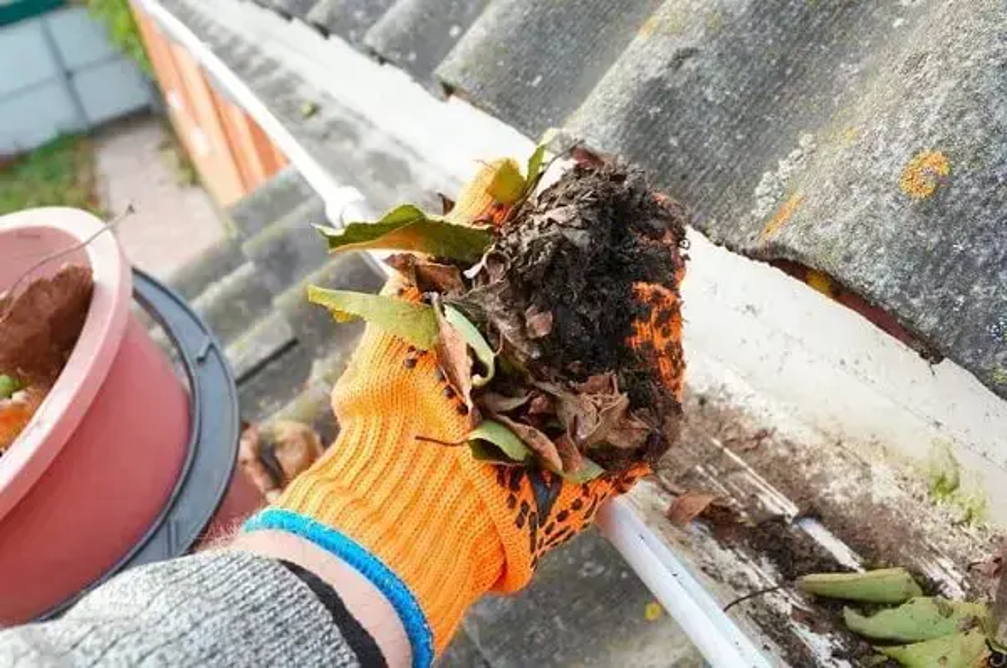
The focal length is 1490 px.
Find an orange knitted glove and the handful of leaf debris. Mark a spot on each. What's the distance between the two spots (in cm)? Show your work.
Orange knitted glove: at (432, 487), depth ≈ 55.9 cm
Handful of leaf debris: at (541, 311), depth ≈ 53.6 cm
Gap across the image ≈ 7.7 cm
Depth gap = 55.9 − 53.6 = 2.3 cm
Straight-line distance = √(gap across the image² + depth gap²) = √(7.7² + 2.3²) = 8.0 cm
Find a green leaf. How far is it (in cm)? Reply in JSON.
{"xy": [412, 235], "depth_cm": 56.9}
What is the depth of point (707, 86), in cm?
62.1
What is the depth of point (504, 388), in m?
0.550
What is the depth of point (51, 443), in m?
0.695
